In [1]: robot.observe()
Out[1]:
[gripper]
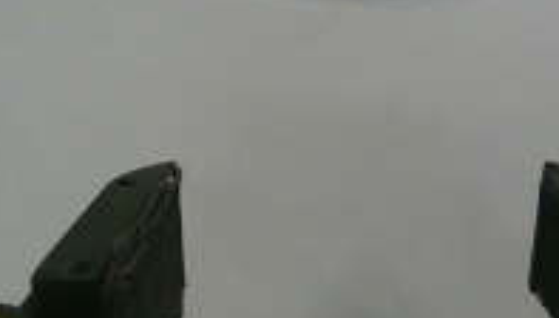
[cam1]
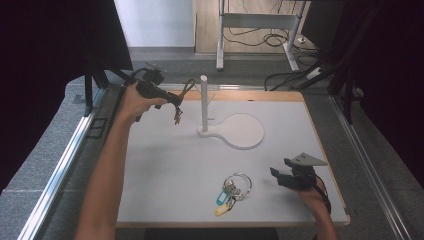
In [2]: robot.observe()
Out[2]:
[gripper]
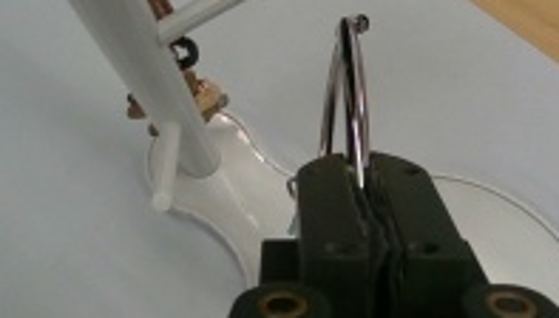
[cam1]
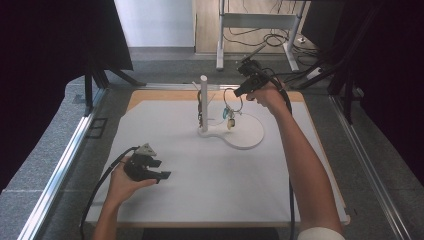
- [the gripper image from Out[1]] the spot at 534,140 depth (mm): 168
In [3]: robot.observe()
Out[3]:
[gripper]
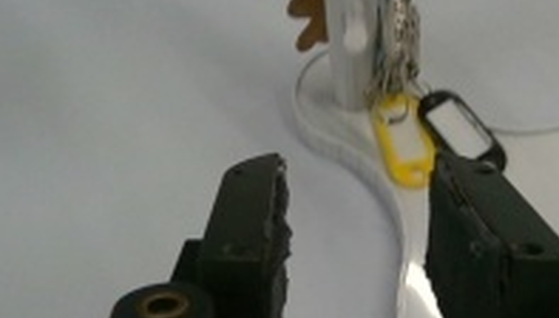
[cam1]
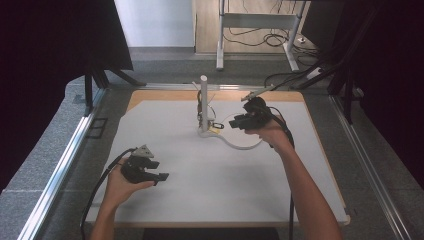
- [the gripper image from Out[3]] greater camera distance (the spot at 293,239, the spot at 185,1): spot at 185,1
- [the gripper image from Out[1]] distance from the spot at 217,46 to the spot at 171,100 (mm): 25
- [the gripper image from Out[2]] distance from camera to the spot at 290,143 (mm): 332
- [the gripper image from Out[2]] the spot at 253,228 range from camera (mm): 305
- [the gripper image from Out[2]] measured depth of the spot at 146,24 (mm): 190
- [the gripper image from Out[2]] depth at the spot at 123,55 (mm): 198
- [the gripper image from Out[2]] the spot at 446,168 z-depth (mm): 321
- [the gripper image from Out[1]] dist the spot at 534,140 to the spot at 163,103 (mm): 106
